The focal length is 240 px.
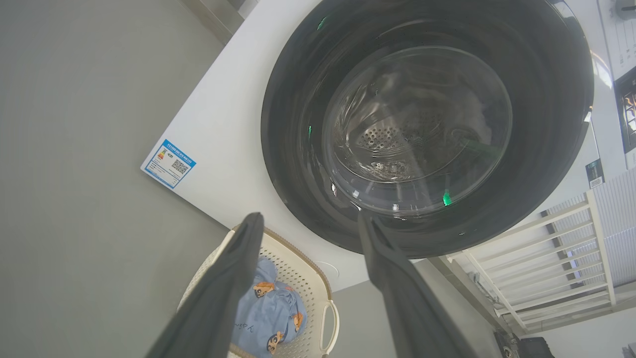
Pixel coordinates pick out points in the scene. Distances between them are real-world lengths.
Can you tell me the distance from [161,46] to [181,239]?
25.14 inches

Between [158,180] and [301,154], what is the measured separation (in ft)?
1.044

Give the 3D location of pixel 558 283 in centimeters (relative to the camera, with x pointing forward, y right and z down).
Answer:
(197.7, 202.9, 76.8)

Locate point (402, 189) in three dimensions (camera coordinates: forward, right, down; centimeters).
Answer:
(49.3, 17.0, -0.5)

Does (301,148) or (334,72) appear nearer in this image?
(334,72)

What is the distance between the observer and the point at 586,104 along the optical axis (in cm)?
29.7

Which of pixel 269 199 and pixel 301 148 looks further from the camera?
pixel 269 199

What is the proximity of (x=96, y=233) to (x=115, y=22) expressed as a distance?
0.629 meters

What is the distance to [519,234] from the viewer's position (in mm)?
1687

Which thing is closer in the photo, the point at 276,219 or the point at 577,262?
the point at 276,219

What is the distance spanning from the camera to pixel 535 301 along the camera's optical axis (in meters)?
2.153

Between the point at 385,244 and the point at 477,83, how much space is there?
0.376 meters

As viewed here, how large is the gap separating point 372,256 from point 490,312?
2786 mm

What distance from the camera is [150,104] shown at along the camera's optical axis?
0.604 m

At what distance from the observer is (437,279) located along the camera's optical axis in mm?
1636

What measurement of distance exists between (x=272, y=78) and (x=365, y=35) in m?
0.131

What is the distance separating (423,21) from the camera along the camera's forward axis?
28.6 centimetres

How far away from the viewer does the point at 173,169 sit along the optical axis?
474 millimetres

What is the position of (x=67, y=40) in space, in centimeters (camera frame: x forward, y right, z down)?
(51.4, -56.6, -34.7)

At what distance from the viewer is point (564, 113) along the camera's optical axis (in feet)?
1.026

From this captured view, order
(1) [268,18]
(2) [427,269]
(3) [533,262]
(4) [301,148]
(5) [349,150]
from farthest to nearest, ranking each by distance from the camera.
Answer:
(3) [533,262] → (2) [427,269] → (5) [349,150] → (4) [301,148] → (1) [268,18]

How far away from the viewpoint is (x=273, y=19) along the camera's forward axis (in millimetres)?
307

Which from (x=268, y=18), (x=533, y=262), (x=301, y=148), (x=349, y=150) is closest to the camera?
(x=268, y=18)
